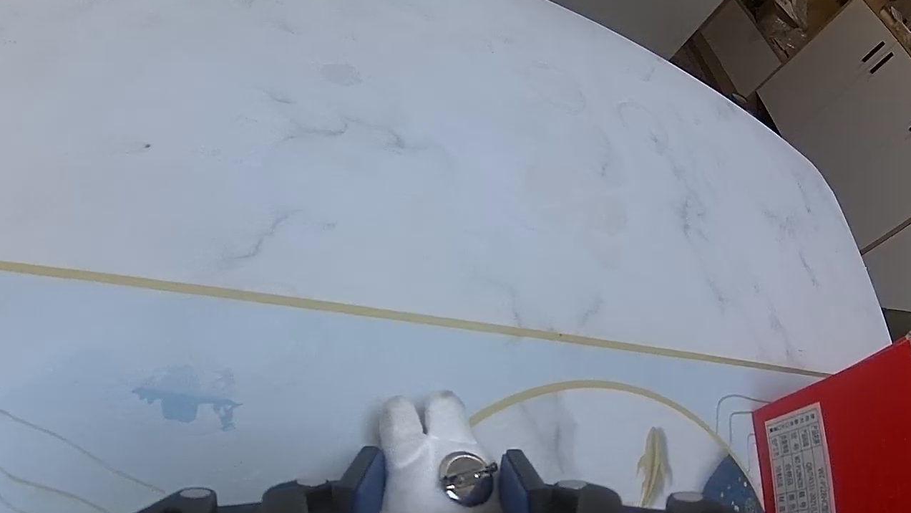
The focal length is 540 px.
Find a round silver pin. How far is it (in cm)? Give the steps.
Pixel: (469, 478)
Opposite edges: (462, 506), (471, 453)
Size in pixels = √((471 - 462)² + (506 - 453)²) = 54 px
True size ≈ 1.6 cm
Distance = focal length × true size / size in pixels = 540 × 1.6 / 54 = 16.0 cm
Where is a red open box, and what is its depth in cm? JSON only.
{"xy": [871, 463], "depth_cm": 18.6}
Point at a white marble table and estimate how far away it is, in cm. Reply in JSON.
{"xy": [313, 98], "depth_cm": 22.9}
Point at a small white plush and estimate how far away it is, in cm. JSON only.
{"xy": [411, 442], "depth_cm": 15.6}
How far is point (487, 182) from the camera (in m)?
0.249
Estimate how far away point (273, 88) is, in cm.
22.3
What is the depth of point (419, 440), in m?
0.156
